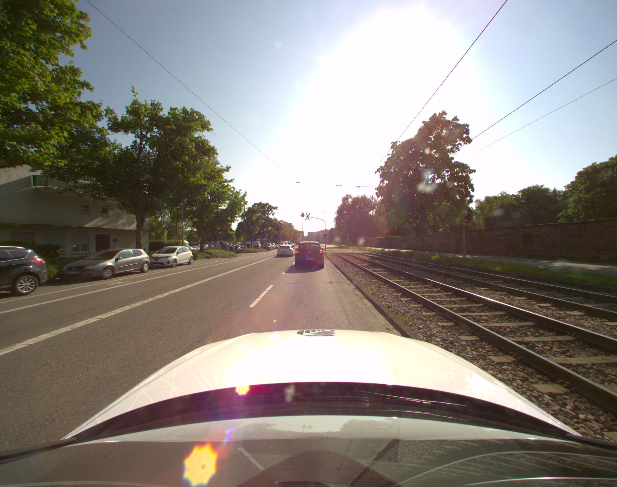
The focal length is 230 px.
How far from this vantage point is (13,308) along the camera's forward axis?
611cm

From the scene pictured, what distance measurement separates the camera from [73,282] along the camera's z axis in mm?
10501

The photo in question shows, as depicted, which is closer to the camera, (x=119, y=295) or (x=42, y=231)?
(x=119, y=295)

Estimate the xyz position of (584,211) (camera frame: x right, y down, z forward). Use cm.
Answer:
(5318, -591, 4522)

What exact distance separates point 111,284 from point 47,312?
5.10 metres

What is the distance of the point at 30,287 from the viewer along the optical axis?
822 cm

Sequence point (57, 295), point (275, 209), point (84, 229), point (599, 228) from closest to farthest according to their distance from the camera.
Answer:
point (57, 295) → point (599, 228) → point (84, 229) → point (275, 209)

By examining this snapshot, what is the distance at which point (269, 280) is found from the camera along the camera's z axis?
30.3 ft

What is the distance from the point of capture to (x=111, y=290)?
8072 mm

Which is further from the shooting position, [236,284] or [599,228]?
[599,228]

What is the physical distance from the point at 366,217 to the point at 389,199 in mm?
44190

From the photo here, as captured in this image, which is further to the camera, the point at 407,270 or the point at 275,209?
the point at 275,209

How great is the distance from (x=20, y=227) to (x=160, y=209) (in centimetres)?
942

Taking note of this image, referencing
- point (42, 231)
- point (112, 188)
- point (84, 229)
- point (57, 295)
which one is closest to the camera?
point (57, 295)

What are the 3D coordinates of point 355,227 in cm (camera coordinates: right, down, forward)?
(1396, -477, 7512)

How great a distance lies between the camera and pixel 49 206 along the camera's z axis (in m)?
18.3

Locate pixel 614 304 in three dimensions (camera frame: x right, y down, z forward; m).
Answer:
(7.18, 1.46, 5.49)

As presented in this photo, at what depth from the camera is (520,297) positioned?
6.25 meters

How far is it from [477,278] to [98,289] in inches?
574

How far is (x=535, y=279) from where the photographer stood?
8478mm

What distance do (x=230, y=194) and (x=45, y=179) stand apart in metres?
14.6

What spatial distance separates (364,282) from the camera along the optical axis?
901 centimetres

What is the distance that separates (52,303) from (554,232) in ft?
74.3
